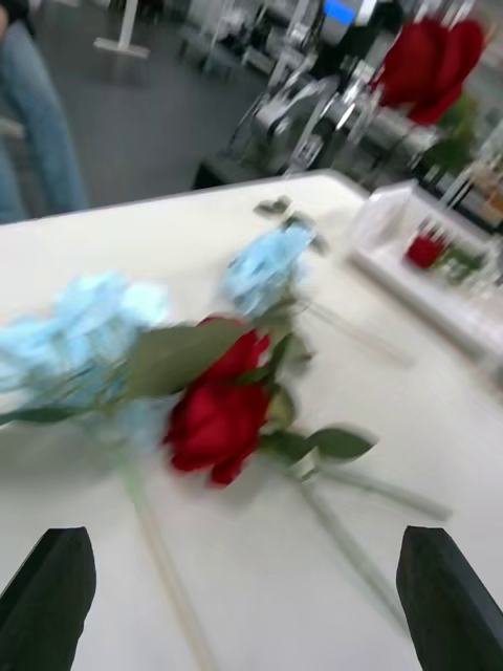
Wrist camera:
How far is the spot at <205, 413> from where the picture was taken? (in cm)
about 30.1 centimeters

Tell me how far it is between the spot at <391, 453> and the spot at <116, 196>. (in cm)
about 208.0 centimeters

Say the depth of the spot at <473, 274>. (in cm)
about 87.3 centimeters

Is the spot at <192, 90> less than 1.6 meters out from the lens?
nope

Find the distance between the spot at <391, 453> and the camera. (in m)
about 0.462 meters

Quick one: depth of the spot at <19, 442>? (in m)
about 0.302 meters

